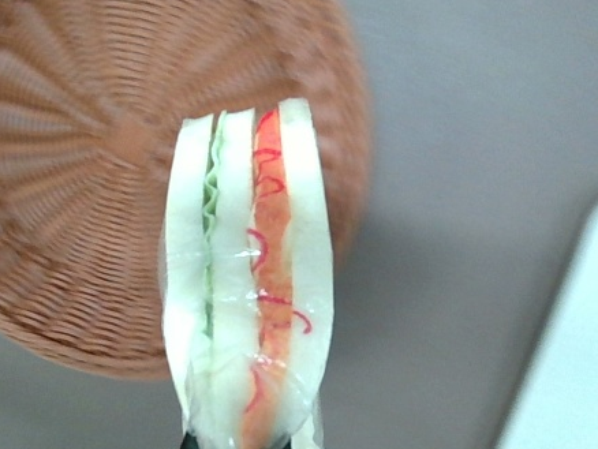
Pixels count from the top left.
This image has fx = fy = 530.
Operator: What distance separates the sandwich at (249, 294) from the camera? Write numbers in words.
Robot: fifteen centimetres
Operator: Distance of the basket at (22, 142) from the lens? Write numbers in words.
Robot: thirty-five centimetres
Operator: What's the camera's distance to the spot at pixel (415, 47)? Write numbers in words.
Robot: thirty-three centimetres
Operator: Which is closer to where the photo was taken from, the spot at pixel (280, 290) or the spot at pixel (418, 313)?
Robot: the spot at pixel (280, 290)
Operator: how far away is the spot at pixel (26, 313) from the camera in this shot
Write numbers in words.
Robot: thirty-four centimetres
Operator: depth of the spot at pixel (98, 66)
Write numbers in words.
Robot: thirty-four centimetres
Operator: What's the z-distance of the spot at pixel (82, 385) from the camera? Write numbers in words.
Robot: forty centimetres
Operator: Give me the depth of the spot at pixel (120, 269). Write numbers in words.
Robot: thirty-six centimetres
